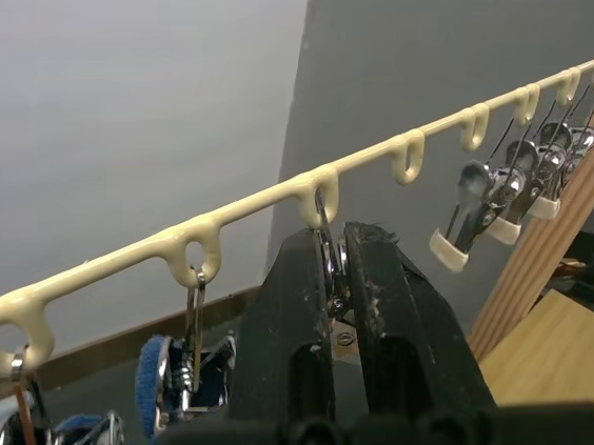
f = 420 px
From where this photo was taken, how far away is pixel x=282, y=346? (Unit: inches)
2.6 inches
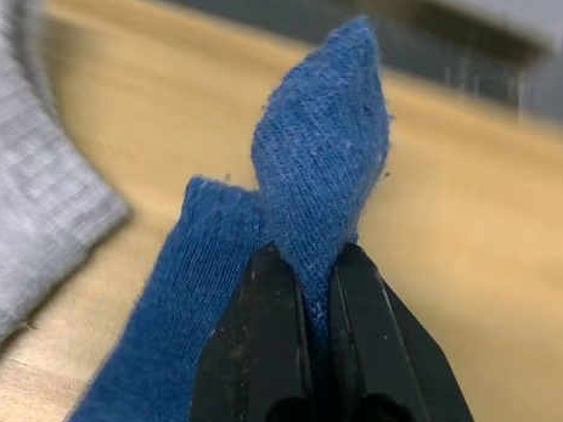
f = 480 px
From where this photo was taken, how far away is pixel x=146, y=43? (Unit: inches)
5.5 inches
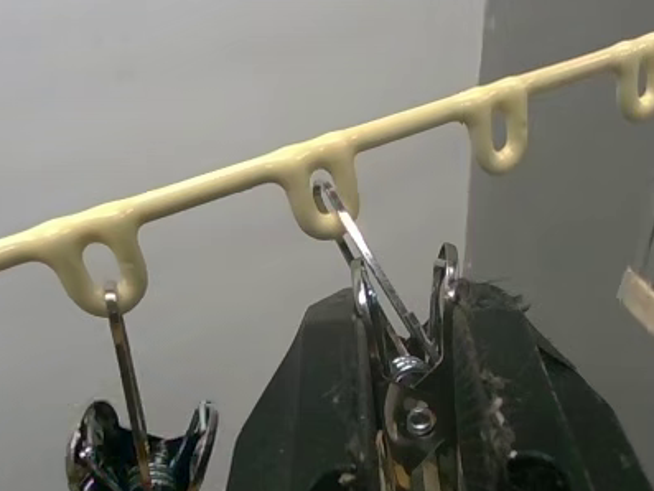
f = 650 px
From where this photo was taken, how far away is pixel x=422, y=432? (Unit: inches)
3.7 inches
